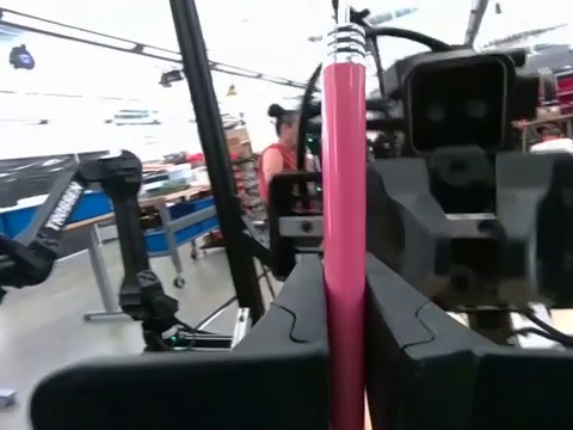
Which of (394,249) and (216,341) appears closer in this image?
(394,249)

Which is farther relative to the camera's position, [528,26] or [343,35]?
[528,26]

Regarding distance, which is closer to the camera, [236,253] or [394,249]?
[394,249]

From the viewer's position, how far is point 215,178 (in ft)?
2.075

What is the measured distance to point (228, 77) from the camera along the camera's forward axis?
4.823 m

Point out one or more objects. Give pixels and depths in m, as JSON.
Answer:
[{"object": "pink-handled fork", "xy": [345, 179], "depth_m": 0.081}, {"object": "pink handle", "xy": [345, 281], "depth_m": 0.081}]

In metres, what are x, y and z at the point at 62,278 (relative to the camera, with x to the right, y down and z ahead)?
(-3.081, 0.881, 5.374)

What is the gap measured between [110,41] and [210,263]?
278.7cm

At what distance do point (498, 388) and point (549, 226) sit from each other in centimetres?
13.6

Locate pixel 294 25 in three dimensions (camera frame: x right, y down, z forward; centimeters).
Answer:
(10.5, -247.5, 506.0)

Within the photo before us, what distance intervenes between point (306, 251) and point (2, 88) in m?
5.052

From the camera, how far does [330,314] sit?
0.230 feet

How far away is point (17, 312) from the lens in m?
4.200

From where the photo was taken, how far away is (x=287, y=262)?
20.6 centimetres

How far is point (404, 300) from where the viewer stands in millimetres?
76

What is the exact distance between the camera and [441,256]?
0.374 ft

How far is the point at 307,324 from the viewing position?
0.219 ft

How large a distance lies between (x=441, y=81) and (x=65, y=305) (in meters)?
4.798
